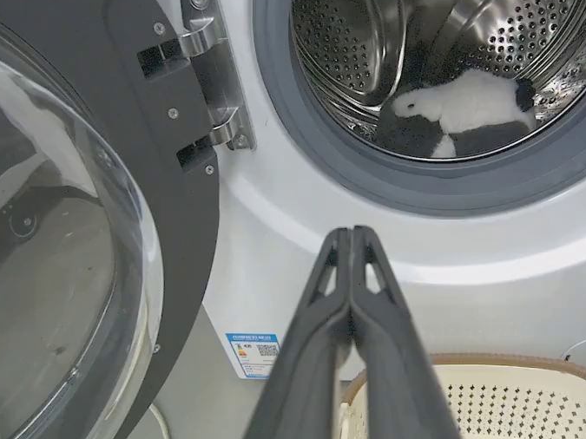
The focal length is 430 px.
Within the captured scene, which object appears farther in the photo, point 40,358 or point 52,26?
point 40,358

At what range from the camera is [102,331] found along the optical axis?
0.33 metres

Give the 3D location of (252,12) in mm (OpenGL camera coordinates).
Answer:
(-32, 161, -330)

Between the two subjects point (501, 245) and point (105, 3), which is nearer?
point (105, 3)

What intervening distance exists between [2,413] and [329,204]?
301mm

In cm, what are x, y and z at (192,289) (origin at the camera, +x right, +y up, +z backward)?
(-8.6, -6.0, -37.9)

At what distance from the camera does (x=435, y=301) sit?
463 mm

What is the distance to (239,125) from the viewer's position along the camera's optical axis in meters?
0.38

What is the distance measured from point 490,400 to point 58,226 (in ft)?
1.57

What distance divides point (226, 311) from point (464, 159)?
338 mm

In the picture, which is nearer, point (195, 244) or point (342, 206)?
point (195, 244)

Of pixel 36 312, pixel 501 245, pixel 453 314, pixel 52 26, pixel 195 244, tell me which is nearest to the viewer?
pixel 52 26

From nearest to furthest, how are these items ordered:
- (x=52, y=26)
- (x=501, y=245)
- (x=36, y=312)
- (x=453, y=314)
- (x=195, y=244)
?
(x=52, y=26) → (x=36, y=312) → (x=195, y=244) → (x=501, y=245) → (x=453, y=314)

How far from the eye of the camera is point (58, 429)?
297mm

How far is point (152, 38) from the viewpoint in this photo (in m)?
0.29

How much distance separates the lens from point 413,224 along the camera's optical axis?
1.400 feet

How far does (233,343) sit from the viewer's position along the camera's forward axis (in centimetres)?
58.6

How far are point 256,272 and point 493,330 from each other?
284 mm

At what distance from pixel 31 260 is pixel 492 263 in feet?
1.33

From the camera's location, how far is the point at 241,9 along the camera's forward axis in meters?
0.33

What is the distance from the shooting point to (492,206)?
0.40 m

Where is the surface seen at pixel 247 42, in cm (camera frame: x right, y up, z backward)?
(-3.7, 14.4, -34.5)

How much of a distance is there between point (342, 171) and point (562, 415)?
381 millimetres
